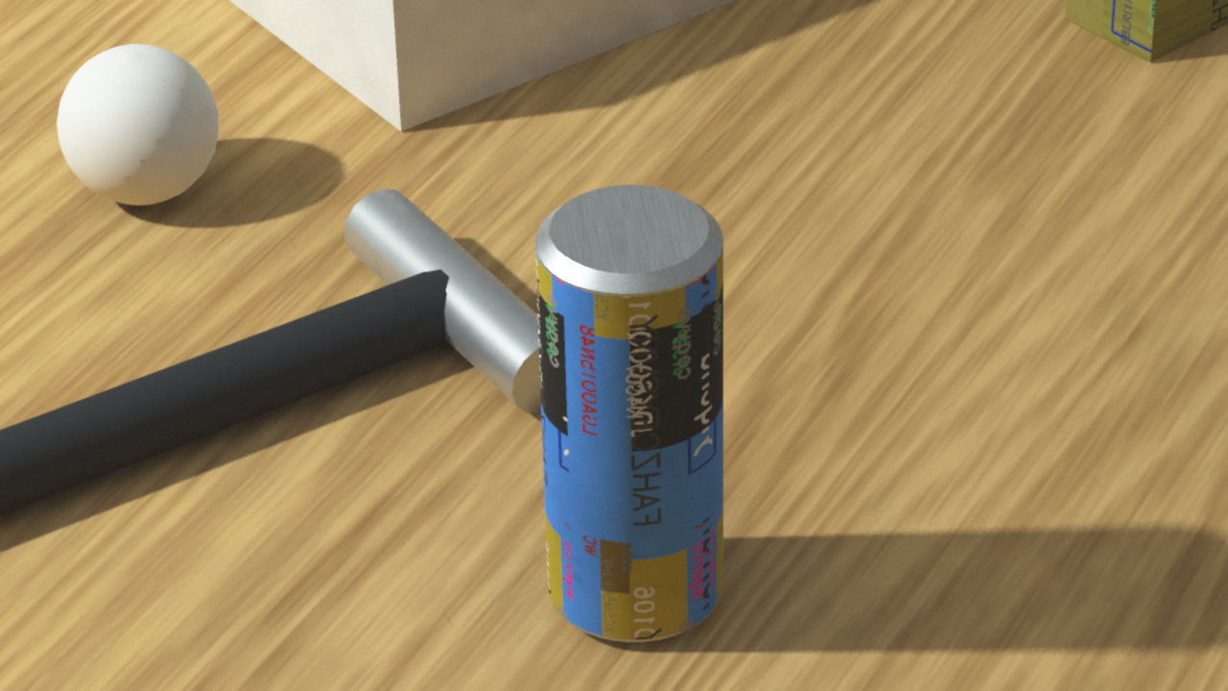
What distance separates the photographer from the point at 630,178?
4.024 feet

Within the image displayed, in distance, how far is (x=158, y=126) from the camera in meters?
1.18

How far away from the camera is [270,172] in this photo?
1234 mm

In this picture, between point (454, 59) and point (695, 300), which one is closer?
point (695, 300)

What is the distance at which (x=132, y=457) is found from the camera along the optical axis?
1.08 m

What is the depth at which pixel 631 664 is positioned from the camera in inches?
39.82

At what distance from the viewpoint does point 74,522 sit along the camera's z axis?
107.1 cm

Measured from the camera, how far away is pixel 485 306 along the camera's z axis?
111.8 cm

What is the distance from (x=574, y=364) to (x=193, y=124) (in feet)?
0.92

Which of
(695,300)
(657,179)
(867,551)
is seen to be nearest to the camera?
(695,300)

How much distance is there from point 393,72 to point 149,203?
0.339ft

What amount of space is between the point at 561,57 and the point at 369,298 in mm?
196

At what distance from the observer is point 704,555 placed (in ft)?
3.30

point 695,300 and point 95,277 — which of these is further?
point 95,277

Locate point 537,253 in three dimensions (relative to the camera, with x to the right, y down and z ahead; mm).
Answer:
(-21, -26, 957)

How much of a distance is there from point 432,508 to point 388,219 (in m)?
0.13

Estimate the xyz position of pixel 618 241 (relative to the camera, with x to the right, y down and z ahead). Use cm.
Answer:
(0.1, -2.9, 95.4)
